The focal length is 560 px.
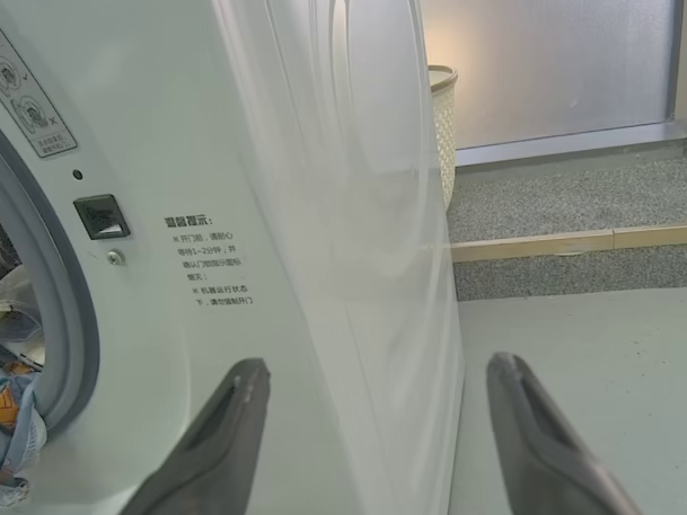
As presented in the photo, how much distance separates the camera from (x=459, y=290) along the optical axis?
985mm

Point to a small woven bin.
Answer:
(440, 115)

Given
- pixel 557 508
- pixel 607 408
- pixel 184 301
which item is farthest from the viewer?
pixel 607 408

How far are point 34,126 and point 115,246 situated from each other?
0.215 feet

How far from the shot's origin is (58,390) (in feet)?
1.203

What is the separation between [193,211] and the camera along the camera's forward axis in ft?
0.811

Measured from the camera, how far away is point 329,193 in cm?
30.4

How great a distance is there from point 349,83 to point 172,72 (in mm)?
146

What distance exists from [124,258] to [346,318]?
122 millimetres

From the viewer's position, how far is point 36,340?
41.5 cm

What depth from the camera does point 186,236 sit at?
254 millimetres

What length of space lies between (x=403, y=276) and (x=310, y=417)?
0.190 meters

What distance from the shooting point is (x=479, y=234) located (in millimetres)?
963

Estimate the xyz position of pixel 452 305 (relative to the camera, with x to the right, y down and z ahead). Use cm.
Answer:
(14.5, 6.5, 73.2)

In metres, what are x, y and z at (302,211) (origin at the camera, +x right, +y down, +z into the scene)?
(-0.019, -0.022, 0.269)

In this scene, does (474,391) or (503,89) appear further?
(503,89)

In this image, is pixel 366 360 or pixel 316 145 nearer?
pixel 316 145

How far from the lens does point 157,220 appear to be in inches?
10.03
